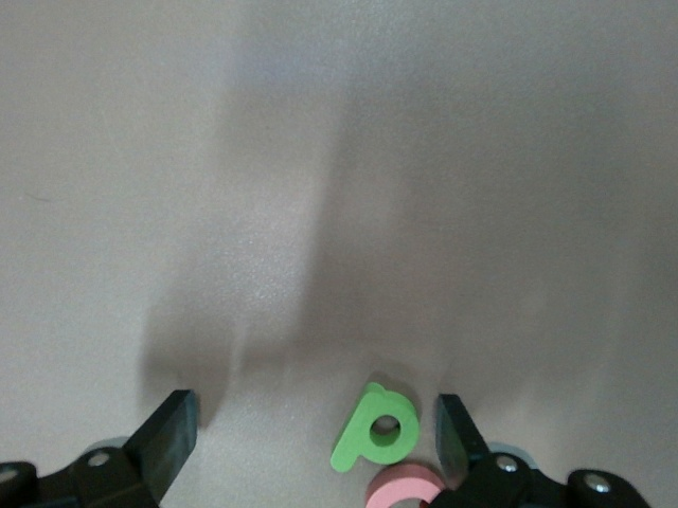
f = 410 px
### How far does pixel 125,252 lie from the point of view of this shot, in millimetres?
Roughly 144 millimetres from the viewpoint.

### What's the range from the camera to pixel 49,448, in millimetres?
152 millimetres or so.

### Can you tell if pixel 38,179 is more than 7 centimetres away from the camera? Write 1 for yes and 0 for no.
1

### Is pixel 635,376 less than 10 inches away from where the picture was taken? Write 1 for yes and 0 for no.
1

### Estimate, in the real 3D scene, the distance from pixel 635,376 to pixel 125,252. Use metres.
My estimate is 0.185 metres.

